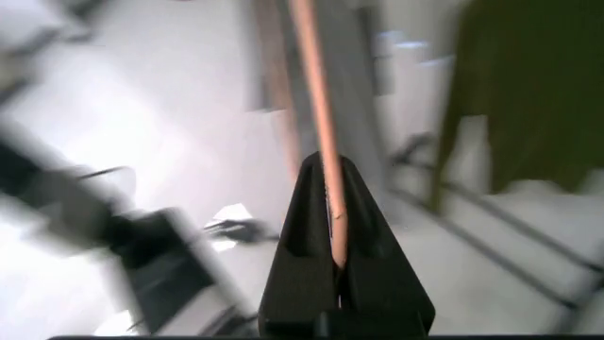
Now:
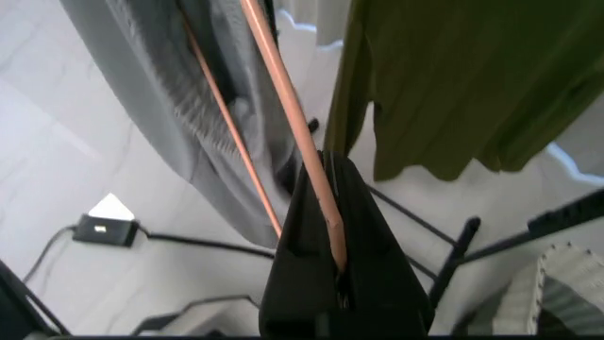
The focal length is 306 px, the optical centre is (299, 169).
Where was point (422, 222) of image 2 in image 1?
[548, 242]
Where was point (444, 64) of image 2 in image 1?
[550, 75]
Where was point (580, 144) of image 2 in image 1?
out of view
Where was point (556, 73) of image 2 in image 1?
out of view
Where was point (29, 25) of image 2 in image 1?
[188, 70]
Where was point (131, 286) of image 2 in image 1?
[256, 278]
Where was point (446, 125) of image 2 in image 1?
[563, 133]
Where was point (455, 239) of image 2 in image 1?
[596, 265]
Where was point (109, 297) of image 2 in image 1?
[240, 285]
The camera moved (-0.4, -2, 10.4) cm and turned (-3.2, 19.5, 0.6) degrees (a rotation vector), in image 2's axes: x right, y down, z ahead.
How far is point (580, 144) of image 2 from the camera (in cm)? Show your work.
Same point in image 1: out of view, so can't triangulate
Depth by eye ≈ 105.8 cm
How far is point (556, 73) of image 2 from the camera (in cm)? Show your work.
Same point in image 1: out of view, so can't triangulate
Depth by eye ≈ 46.1 cm
